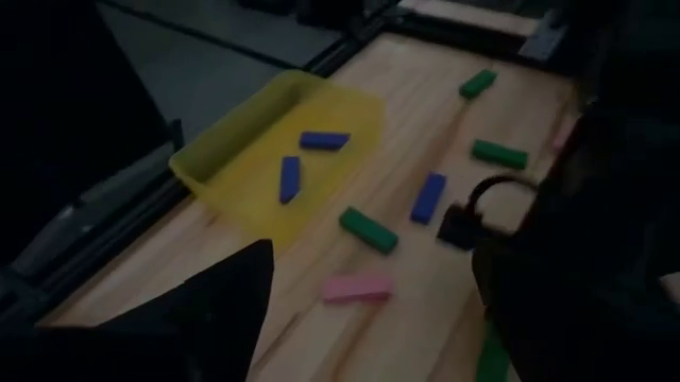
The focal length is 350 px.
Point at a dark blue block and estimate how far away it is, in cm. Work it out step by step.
Pixel: (320, 141)
Edges: (300, 140), (346, 142)
Apparent size = sqrt((346 - 300)^2 + (142 - 140)^2) = 46 px
Actual size: about 7.3 cm
Depth = focal length * actual size / apparent size = 350 * 7.3 / 46 = 55.5 cm
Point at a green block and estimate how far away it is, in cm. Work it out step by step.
Pixel: (359, 224)
Edges: (342, 213), (394, 247)
Apparent size = sqrt((394 - 342)^2 + (247 - 213)^2) = 62 px
Actual size: about 7.9 cm
Depth = focal length * actual size / apparent size = 350 * 7.9 / 62 = 44.6 cm
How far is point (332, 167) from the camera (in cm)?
47.7
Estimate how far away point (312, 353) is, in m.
0.355
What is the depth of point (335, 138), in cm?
53.0
